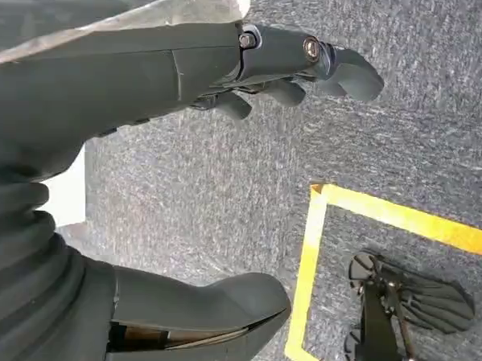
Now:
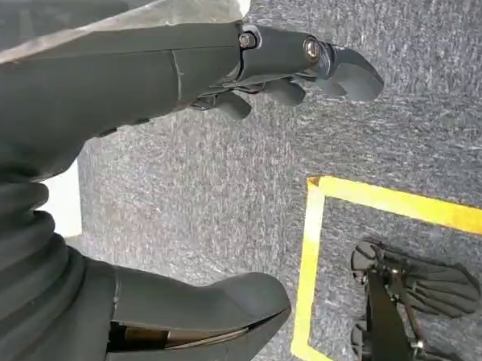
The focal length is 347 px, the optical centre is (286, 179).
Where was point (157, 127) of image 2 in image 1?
[165, 122]
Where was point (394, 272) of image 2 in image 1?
[391, 284]
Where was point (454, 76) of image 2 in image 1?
[462, 96]
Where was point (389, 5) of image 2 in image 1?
[402, 20]
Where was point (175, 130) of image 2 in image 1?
[182, 127]
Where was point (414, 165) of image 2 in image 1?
[417, 180]
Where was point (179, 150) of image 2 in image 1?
[185, 147]
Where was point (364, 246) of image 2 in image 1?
[363, 256]
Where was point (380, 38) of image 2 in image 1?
[391, 52]
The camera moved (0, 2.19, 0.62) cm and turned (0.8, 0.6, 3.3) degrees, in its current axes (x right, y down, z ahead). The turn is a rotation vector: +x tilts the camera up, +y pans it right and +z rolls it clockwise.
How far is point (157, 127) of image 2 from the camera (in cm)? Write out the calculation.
Match in image 1: (165, 122)
Lens distortion: small
With the camera's turn undone = (165, 122) rotated by (-0.8, -0.6, -3.3) degrees = (158, 134)
Disparity in y = 134 - 127 = 7 px, too small to triangulate
Estimated depth ≈ 106.3 cm
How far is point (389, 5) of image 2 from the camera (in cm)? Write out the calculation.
Match in image 1: (402, 20)
Lens distortion: small
With the camera's turn undone = (402, 20) rotated by (-0.8, -0.6, -3.3) degrees = (388, 20)
Disparity in y = 20 - 5 = 15 px
Pixels from centre = 20 - 179 = -159 px
Depth = (focal length * move down - pixels from centre * move ahead) / disparity = (347 * 2.19 - (-159) * 0.62) / 15 = (759.93 - (-98.58)) / 15 = 858.51 / 15 = 57.2 cm
